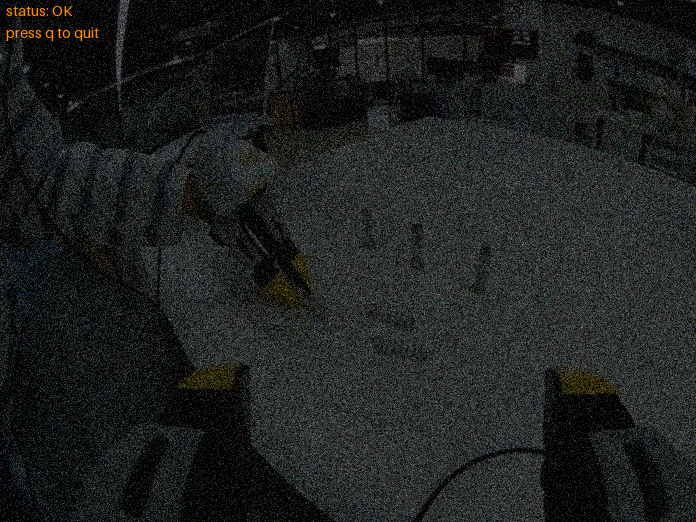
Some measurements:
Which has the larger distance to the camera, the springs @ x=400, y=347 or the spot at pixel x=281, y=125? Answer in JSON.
{"answer": "spot at pixel x=281, y=125"}
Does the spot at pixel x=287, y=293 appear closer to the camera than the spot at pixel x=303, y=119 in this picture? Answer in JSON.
{"answer": true}
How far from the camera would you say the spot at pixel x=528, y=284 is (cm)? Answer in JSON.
{"answer_cm": 29.5}
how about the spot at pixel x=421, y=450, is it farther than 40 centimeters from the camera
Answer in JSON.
{"answer": false}
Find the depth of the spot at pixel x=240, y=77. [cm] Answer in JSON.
{"answer_cm": 57.7}
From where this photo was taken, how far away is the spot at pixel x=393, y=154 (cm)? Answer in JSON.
{"answer_cm": 73.3}
